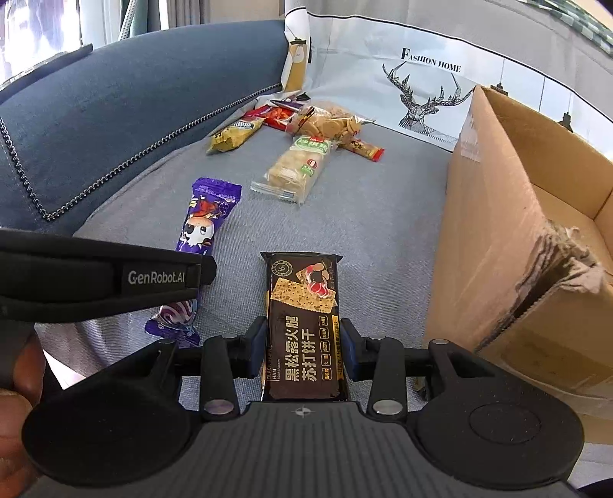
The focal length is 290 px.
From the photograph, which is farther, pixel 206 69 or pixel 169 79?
pixel 206 69

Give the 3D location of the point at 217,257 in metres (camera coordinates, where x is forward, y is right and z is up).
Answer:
(0.225, -0.071, 0.000)

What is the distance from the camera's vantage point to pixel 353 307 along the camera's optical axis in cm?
20.4

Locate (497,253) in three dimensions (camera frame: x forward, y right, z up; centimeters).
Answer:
(10.5, 8.5, 0.2)

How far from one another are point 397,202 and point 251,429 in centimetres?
28.6

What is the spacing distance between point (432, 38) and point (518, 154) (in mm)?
333

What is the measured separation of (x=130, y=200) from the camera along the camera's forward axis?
0.842 feet

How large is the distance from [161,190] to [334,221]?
0.19 meters

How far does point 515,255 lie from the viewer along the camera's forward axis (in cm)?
8.6

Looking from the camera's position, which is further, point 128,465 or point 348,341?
point 348,341

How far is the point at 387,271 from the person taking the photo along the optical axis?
23.1cm

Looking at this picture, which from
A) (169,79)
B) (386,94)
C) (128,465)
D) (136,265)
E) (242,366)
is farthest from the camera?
(386,94)

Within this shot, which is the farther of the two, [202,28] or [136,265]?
[202,28]

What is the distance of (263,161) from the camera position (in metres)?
0.33

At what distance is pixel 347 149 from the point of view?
0.37 meters

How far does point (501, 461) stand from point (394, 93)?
0.61 meters

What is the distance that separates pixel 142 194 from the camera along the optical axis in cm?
26.6

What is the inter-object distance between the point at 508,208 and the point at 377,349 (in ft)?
0.28

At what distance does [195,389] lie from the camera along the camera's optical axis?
13.3cm

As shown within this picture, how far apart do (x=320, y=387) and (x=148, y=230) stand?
8.34 inches

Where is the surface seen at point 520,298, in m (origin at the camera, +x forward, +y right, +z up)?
(0.082, 0.079, -0.015)

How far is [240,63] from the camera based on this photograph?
365mm

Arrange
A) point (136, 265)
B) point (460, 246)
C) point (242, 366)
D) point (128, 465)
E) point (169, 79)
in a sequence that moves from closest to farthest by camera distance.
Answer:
point (128, 465) → point (136, 265) → point (242, 366) → point (460, 246) → point (169, 79)
